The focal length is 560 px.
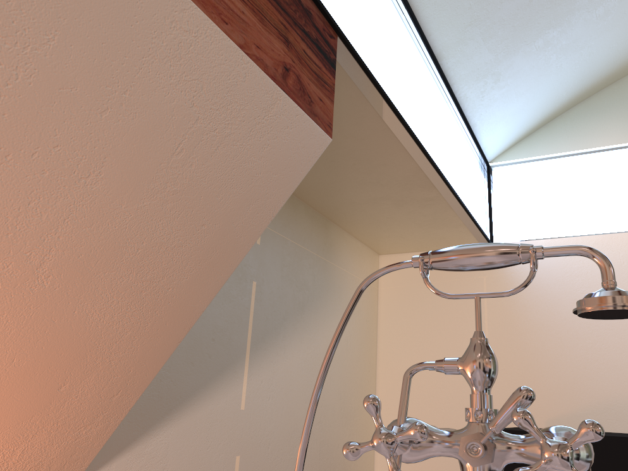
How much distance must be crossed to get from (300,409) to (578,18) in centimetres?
258

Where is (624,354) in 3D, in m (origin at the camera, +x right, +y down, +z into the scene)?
(1.78, 0.68, 3.19)

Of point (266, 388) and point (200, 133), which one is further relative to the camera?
point (266, 388)

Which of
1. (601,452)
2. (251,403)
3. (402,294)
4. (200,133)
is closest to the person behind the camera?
(200,133)

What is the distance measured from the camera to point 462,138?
3478 mm

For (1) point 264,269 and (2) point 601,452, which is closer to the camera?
(2) point 601,452

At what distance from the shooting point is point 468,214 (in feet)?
10.4

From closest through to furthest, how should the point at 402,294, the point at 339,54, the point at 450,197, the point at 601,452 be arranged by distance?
1. the point at 339,54
2. the point at 601,452
3. the point at 450,197
4. the point at 402,294

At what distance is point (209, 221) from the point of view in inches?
55.9

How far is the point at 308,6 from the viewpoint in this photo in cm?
159

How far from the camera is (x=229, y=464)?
231cm

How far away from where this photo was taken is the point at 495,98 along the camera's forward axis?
11.1 ft

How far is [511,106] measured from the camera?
139 inches

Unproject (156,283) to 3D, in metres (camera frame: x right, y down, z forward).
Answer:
(-0.40, 0.12, 1.41)

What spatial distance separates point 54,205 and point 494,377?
890mm

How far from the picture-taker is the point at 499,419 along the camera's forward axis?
1.78ft

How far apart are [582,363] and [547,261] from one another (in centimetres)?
66

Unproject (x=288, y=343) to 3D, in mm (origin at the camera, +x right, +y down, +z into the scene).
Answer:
(-131, 546, 2811)

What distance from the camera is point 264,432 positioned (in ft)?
8.38

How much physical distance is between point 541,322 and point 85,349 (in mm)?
2874

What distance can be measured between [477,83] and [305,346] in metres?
1.75

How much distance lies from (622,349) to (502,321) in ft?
2.23

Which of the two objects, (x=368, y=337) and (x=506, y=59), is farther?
(x=368, y=337)
